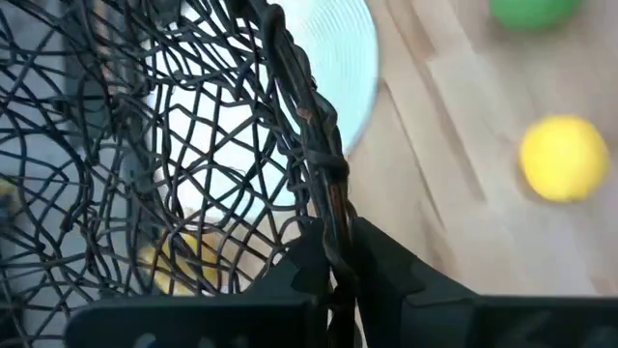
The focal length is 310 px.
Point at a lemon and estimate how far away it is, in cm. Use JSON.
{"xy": [563, 150], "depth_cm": 23.0}
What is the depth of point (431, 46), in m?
0.326
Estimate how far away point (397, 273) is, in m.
0.068
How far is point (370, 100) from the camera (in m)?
0.344
